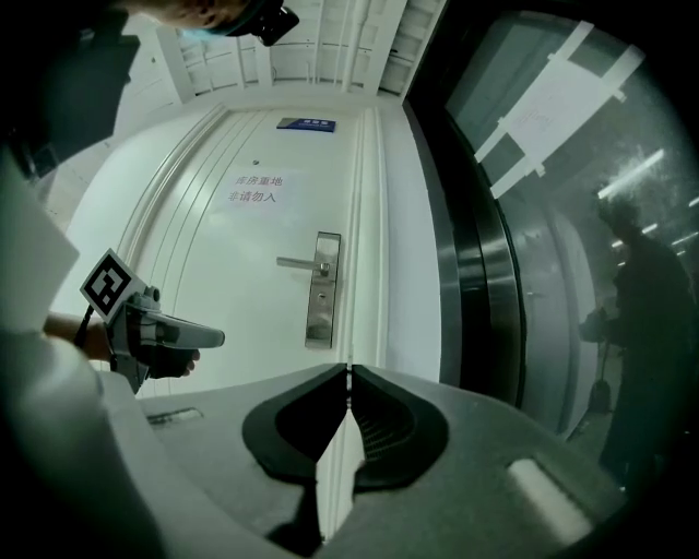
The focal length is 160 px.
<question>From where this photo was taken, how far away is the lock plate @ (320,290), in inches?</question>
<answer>Around 17.3 in.</answer>
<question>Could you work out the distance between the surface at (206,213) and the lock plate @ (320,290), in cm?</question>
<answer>49.4 cm or so.</answer>
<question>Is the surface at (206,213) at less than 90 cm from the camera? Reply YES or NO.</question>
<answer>YES</answer>
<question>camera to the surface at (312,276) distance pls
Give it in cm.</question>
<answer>44.8 cm.</answer>
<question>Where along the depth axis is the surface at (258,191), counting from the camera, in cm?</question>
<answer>Roughly 49.5 cm.</answer>
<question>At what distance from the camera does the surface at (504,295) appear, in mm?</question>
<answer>359 mm.</answer>
